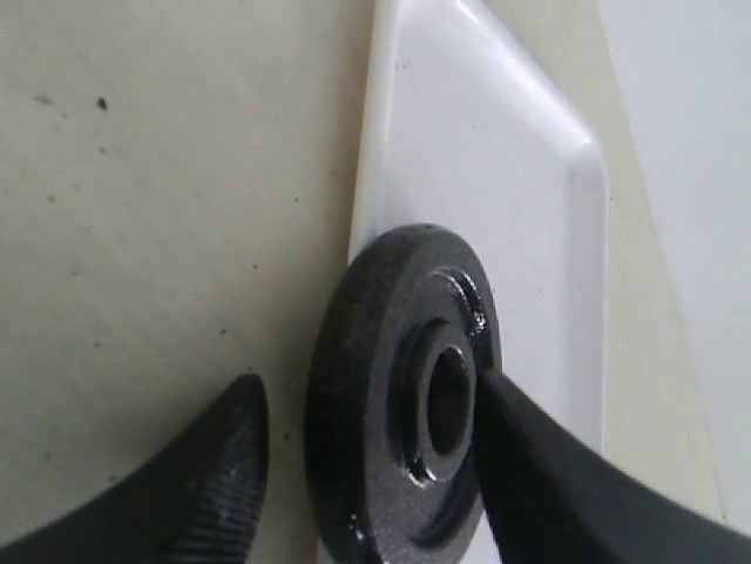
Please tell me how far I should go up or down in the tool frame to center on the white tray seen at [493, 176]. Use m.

The up/down offset of the white tray seen at [493, 176] from the tool axis, in the gripper's frame, is 0.023 m up.

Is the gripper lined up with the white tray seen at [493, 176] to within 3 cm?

no

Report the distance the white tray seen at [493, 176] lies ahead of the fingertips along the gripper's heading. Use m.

The white tray seen at [493, 176] is 0.117 m ahead.

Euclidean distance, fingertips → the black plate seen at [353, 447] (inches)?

The black plate seen at [353, 447] is 0.3 in away.

